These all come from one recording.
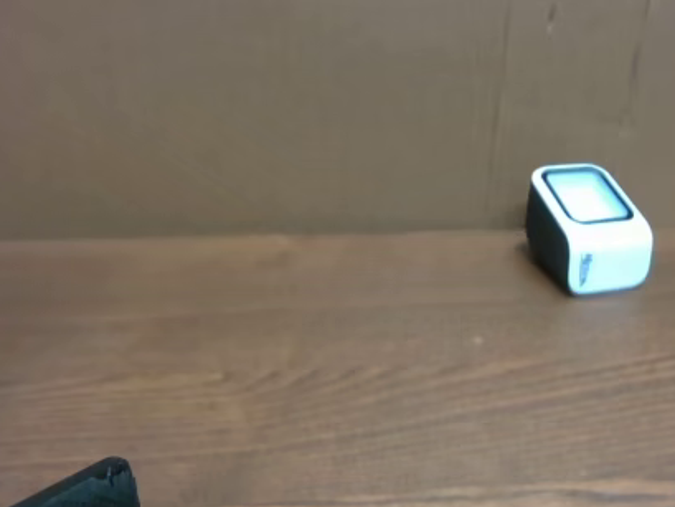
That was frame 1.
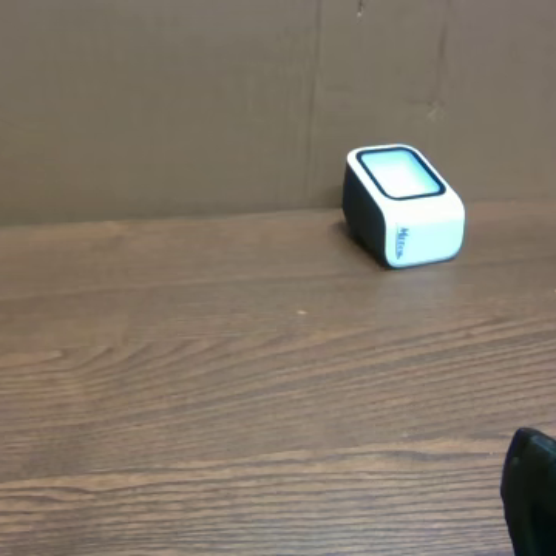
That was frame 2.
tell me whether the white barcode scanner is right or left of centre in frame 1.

right

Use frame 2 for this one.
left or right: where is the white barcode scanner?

right

